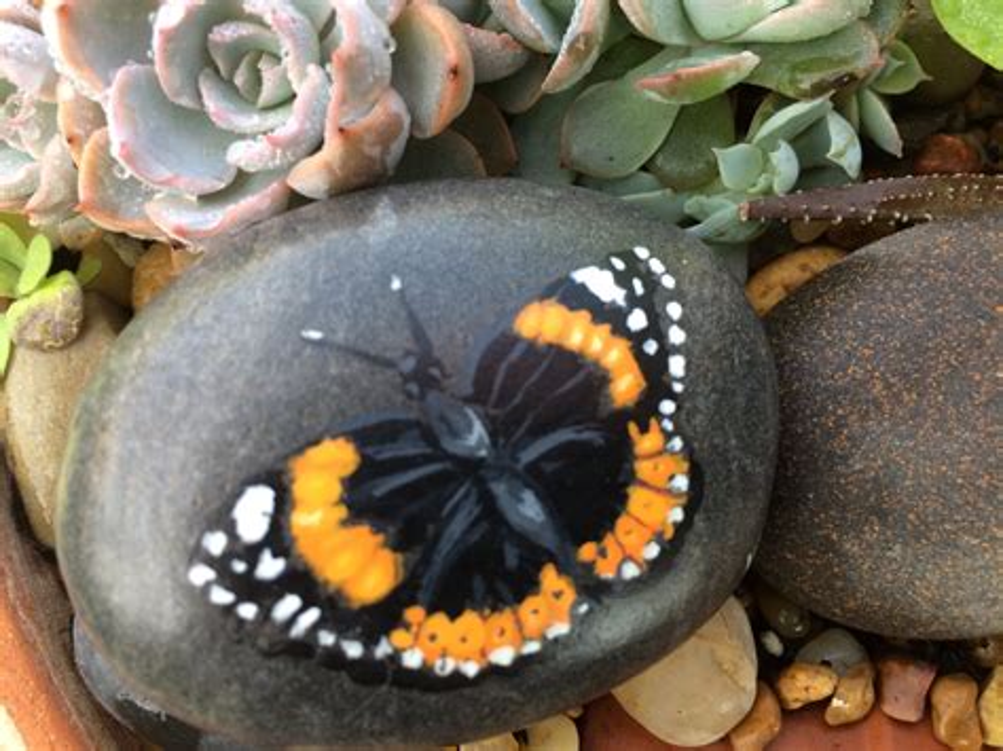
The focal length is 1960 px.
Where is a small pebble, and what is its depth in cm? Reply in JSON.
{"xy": [832, 650], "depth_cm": 32.6}
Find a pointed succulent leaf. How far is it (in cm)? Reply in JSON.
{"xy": [221, 208], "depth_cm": 28.4}
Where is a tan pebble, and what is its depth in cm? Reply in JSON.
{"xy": [788, 276], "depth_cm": 32.6}
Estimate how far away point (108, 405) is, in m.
0.269
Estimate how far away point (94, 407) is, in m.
0.271
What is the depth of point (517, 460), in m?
0.266
